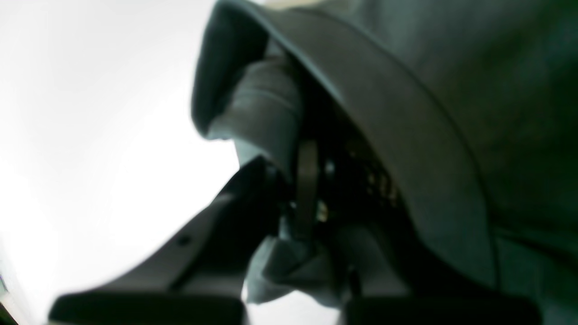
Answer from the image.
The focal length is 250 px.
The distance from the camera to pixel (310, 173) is 3.5 inches.
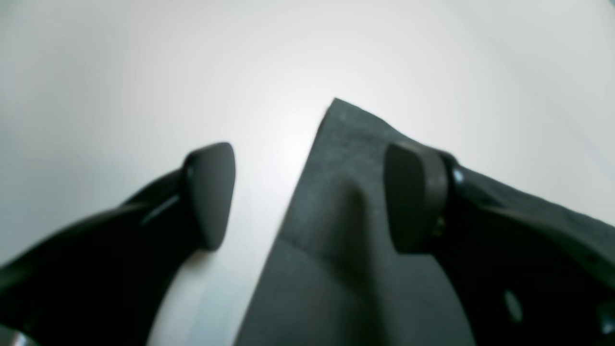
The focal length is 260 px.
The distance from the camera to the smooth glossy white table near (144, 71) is 5.4 inches.
